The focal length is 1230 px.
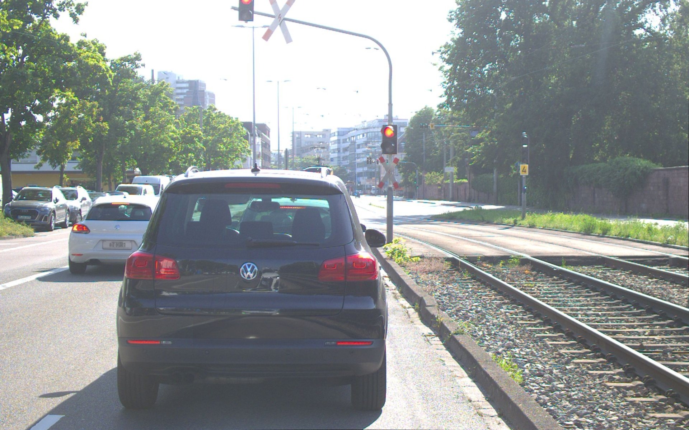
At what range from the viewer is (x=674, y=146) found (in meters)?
70.7

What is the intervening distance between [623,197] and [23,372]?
52242 mm

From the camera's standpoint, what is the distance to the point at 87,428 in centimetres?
782

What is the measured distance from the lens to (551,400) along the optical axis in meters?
8.87

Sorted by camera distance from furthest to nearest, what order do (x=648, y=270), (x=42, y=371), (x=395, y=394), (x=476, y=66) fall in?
(x=476, y=66), (x=648, y=270), (x=42, y=371), (x=395, y=394)

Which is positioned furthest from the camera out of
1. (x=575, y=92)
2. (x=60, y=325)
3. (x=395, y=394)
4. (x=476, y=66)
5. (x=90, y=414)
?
(x=476, y=66)

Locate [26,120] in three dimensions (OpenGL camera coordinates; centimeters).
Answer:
(-1308, 371, -5094)

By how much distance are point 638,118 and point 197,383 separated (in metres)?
63.3

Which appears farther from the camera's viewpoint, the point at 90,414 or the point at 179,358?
the point at 90,414

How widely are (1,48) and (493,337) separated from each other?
140 ft

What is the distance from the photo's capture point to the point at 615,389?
9622mm

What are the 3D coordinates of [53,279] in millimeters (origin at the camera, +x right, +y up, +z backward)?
(-4706, -1123, -20053)

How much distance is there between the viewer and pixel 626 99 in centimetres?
6734

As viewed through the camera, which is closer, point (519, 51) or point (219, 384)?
point (219, 384)

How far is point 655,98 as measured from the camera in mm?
66529

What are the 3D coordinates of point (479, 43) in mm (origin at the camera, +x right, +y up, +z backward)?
(8425, 10200, -75195)

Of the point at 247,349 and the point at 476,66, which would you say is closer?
the point at 247,349

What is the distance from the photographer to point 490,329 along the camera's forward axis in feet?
44.8

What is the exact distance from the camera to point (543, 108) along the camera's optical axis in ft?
231

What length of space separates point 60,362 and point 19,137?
142 feet

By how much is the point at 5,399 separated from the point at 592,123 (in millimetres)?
61882

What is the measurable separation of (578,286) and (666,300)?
2.68 metres

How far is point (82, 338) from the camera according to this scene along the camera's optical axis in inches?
487
